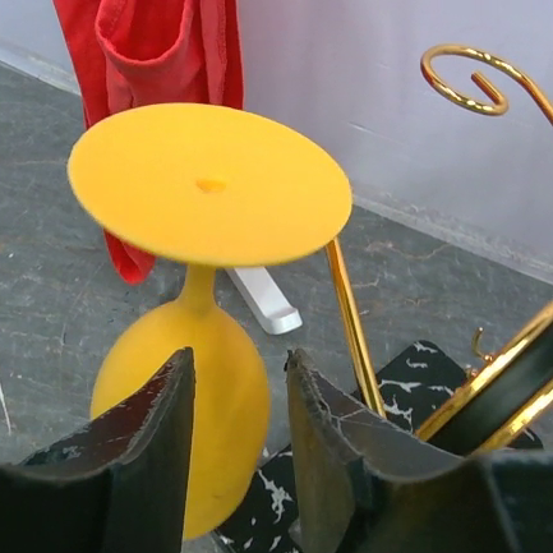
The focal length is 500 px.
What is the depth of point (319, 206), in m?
0.131
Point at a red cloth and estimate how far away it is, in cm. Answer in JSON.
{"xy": [139, 51], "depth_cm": 22.7}
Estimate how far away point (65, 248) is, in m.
0.503
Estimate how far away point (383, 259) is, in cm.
55.0
